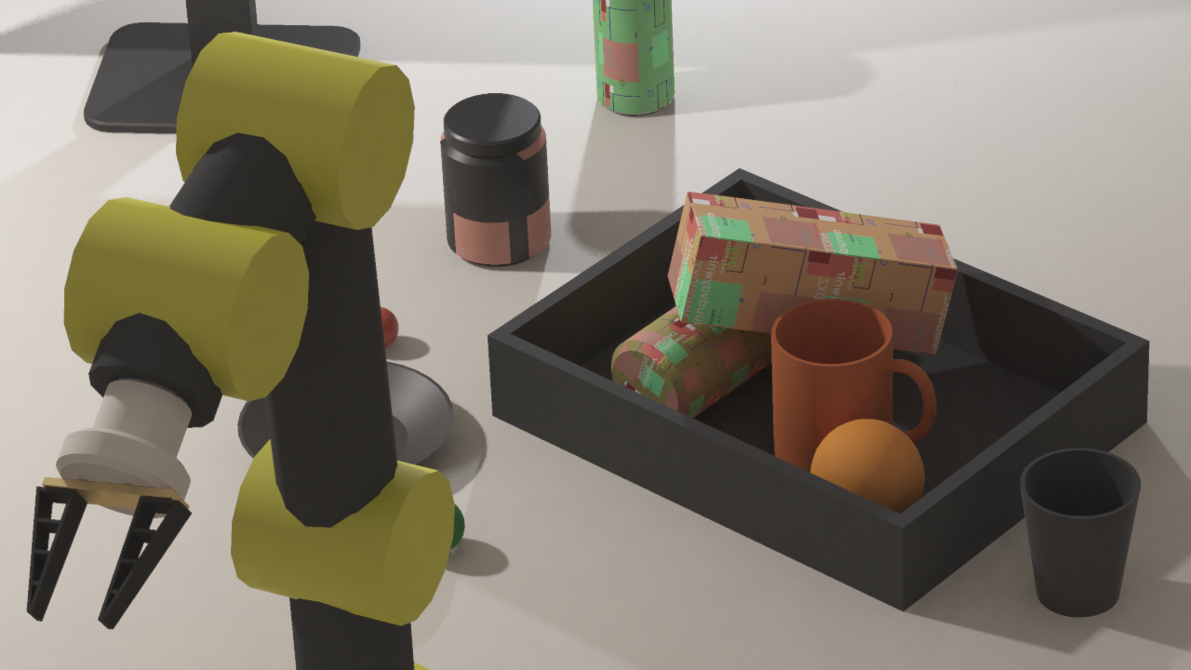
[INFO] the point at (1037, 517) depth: 3.39 m.
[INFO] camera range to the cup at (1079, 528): 3.38 m.
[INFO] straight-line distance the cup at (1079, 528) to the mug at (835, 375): 0.24 m.
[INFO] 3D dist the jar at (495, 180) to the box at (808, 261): 0.33 m.
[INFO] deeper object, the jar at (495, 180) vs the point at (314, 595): The jar at (495, 180).
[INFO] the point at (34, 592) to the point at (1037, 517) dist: 0.81 m.
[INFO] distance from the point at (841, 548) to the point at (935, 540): 0.07 m.
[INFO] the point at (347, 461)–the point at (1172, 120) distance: 1.09 m.
